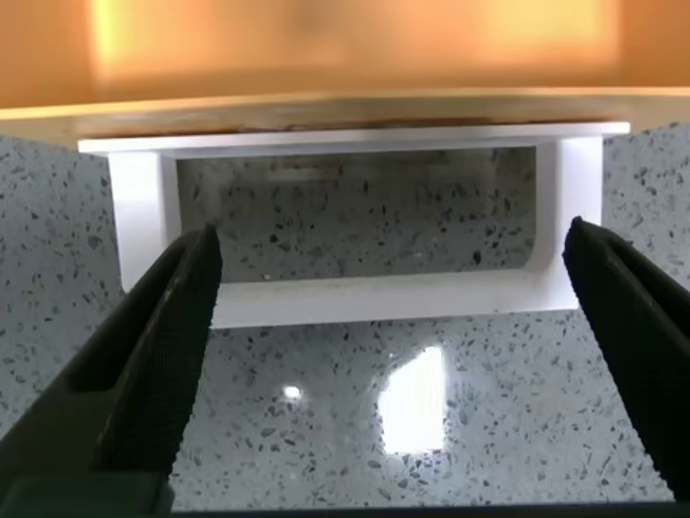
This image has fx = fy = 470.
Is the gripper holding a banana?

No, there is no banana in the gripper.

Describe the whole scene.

A white rectangular frame, open in the middle, sits between two black gripper fingers over a shiny grey speckled surface. A warm orange-brown surface with a pale edge runs across the top. Bright reflections show on the speckled surface near the bottom.

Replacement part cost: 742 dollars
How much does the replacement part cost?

742 dollars

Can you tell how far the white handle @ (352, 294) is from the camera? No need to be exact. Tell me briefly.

It's roughly 141 millimeters from the lens.

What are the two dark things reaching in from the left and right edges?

The gripper's fingers

